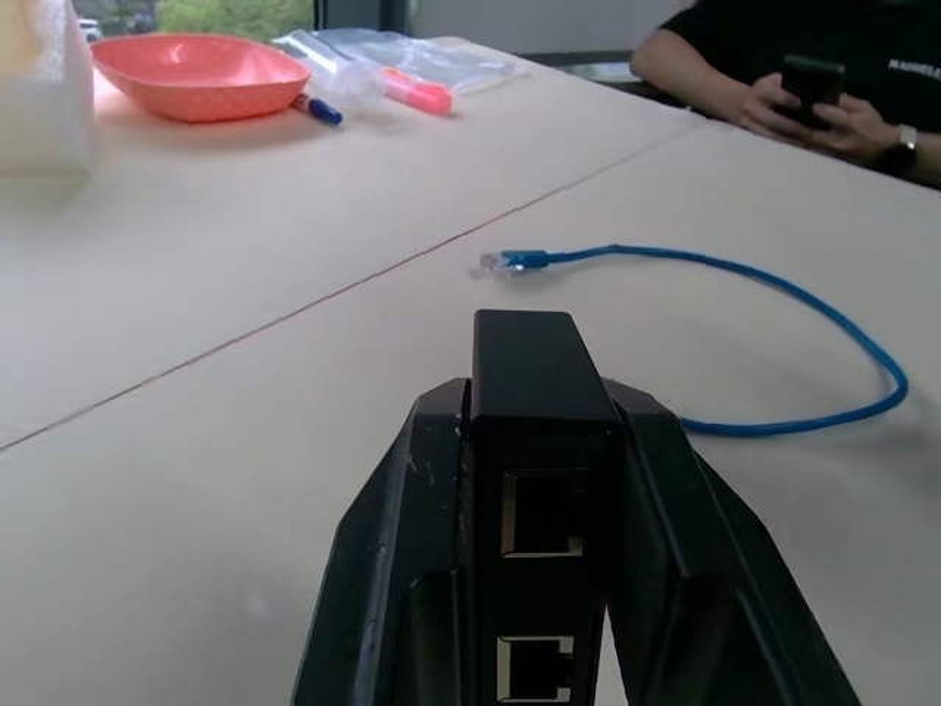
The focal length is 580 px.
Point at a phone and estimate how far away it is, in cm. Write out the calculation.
Location: (802, 77)
Edge pixels: (783, 87), (839, 98)
Apparent size = sqrt((839 - 783)^2 + (98 - 87)^2) = 57 px
True size ≈ 6.4 cm
Depth = focal length * true size / apparent size = 580 * 6.4 / 57 = 65.1 cm
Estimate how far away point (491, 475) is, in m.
0.07
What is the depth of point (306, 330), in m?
0.23
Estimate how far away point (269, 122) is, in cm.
42.5
